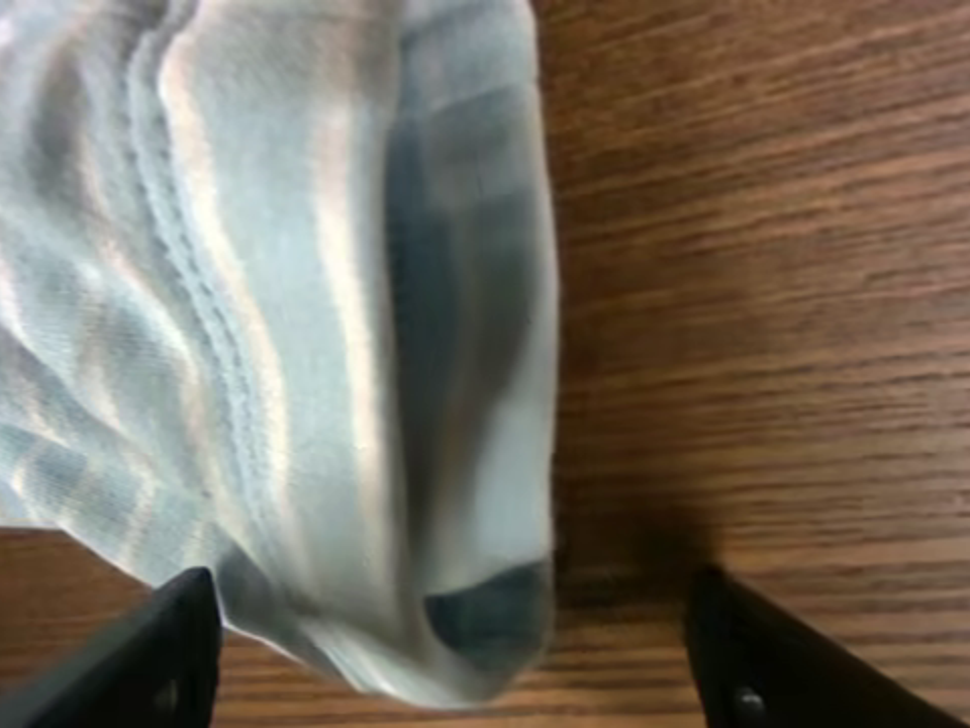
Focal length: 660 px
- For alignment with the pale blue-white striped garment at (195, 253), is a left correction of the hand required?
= Yes.
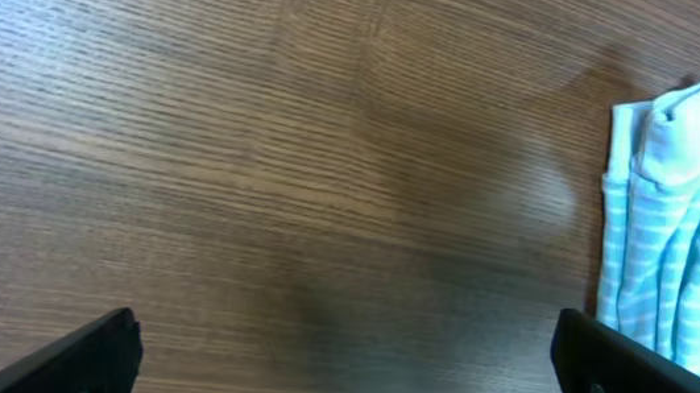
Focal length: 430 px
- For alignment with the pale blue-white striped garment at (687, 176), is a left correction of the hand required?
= No.
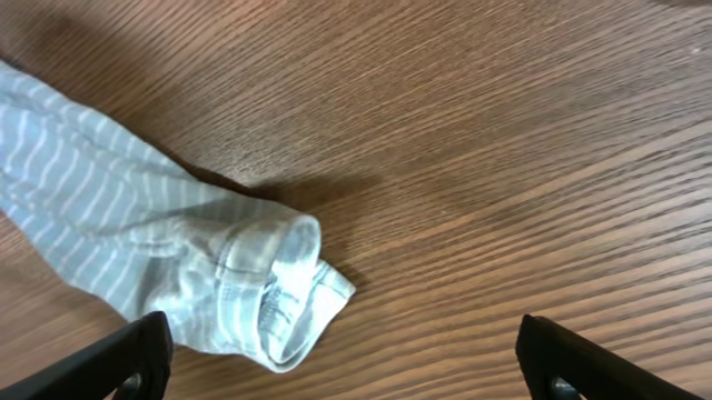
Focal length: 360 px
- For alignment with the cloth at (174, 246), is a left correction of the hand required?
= Yes.
